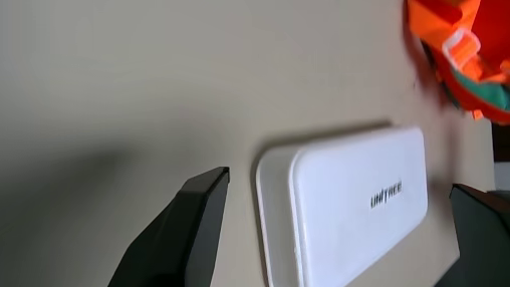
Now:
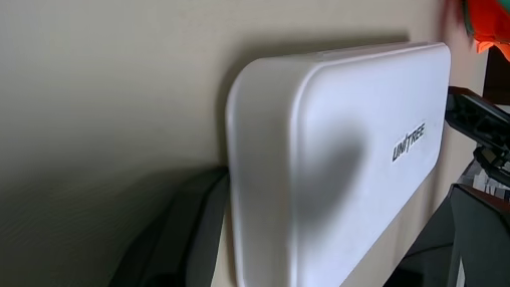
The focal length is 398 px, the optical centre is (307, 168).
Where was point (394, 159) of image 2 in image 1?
[372, 205]
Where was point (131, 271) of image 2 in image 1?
on the gripper
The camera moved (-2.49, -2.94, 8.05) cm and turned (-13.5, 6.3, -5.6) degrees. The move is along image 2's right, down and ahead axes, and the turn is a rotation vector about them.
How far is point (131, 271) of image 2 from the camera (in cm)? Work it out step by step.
In image 1: it moves with the camera, so can't triangulate
Depth ~ 7.7 cm
